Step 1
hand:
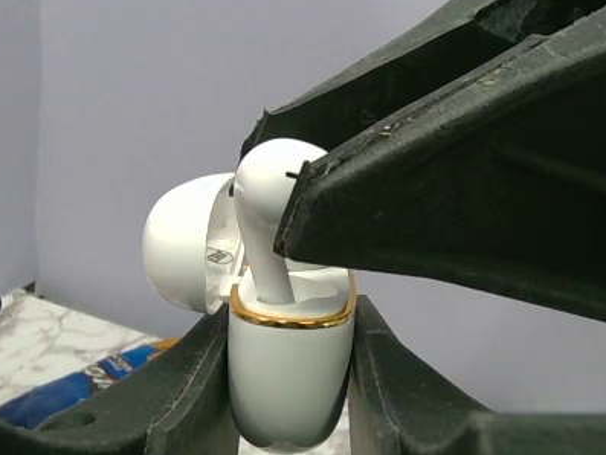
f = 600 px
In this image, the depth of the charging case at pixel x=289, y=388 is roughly one hundred four millimetres.
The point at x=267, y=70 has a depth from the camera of seven hundred forty-five millimetres.
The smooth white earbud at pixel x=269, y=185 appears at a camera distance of ninety-two millimetres.
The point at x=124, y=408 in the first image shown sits eighty millimetres from the camera.
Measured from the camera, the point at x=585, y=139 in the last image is one hundred two millimetres away.
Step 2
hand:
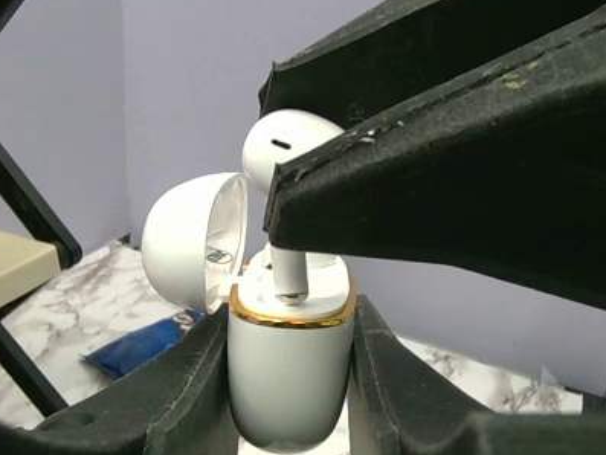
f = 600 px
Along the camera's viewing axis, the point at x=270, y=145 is ninety millimetres out.
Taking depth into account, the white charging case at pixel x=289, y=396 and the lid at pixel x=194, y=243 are thirty-two millimetres apart.
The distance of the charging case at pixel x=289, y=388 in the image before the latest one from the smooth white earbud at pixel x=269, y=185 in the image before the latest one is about thirty-seven millimetres.
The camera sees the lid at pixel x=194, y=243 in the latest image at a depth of ninety-seven millimetres.
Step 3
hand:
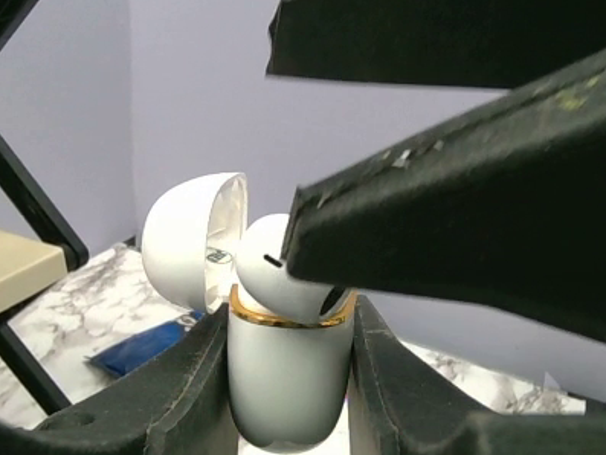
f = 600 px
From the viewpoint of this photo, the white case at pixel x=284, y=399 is ninety-eight millimetres away.
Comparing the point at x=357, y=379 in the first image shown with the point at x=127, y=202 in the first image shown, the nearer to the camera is the point at x=357, y=379 in the first image shown.
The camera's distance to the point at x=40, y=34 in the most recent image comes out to seven hundred forty-five millimetres.
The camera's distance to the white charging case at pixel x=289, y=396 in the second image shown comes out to one hundred five millimetres.
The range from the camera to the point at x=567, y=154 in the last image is sixty millimetres.
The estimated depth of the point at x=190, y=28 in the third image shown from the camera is eight hundred twenty-two millimetres.
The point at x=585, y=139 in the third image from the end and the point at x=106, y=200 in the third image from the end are eight hundred forty-two millimetres apart.
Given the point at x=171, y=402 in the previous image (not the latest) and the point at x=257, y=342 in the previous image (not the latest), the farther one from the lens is the point at x=257, y=342 in the previous image (not the latest).
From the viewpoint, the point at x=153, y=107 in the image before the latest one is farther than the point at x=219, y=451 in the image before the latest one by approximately seven hundred eighty-three millimetres.
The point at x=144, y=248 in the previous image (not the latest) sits one hundred one millimetres from the camera.
